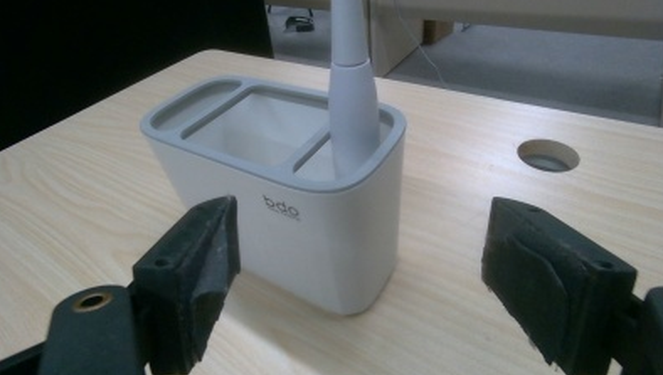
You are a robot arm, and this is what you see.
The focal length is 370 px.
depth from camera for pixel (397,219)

approx. 22.1cm

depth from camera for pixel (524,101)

approx. 171.4cm

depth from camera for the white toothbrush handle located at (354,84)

approx. 15.7cm

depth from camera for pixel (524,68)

approx. 195.4cm

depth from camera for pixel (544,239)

approx. 7.6cm

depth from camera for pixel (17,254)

approx. 30.2cm

